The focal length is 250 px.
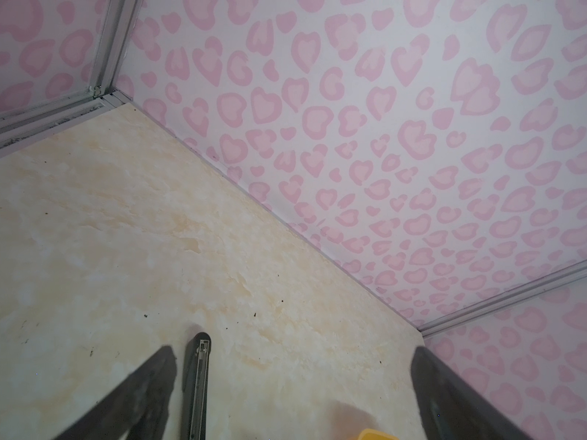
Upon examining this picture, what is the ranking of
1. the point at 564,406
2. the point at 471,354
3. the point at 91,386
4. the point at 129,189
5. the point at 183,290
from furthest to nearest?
1. the point at 471,354
2. the point at 564,406
3. the point at 129,189
4. the point at 183,290
5. the point at 91,386

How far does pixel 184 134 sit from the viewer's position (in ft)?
1.986

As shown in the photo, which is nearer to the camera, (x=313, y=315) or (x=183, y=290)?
(x=183, y=290)

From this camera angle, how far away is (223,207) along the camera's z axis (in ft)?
1.839

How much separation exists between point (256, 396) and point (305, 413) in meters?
0.103

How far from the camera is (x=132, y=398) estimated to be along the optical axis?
7.0 cm

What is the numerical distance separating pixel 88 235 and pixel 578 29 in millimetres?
867

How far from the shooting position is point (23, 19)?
33.9 cm

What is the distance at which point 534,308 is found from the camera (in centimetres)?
74.5

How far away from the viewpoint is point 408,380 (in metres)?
0.691

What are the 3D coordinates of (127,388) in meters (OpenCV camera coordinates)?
(-0.049, 0.046, 0.072)

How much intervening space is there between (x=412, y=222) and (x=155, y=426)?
0.719m

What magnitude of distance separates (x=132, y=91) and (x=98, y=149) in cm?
21.0

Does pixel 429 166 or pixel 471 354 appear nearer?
pixel 429 166

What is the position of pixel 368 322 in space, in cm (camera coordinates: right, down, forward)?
(21.6, 27.5, 71.1)

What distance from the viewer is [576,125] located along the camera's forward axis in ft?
1.713

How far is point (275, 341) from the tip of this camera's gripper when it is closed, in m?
0.405

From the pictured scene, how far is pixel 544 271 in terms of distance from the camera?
735 millimetres

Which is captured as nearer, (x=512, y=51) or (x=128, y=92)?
(x=512, y=51)

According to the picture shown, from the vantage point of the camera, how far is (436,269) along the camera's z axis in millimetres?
777

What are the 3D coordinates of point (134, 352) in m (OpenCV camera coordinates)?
(-0.203, 0.158, 0.311)

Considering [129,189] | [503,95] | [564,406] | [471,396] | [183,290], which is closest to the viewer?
[471,396]

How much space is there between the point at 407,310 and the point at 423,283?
139 millimetres

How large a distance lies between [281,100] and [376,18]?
225mm

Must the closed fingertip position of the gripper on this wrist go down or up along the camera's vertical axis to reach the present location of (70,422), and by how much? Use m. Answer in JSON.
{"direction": "down", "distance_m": 0.141}

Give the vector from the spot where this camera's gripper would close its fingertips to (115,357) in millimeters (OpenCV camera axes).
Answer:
(-215, 105, 203)

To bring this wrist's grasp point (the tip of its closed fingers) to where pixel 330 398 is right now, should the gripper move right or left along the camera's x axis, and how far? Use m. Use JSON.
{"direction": "right", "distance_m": 0.072}
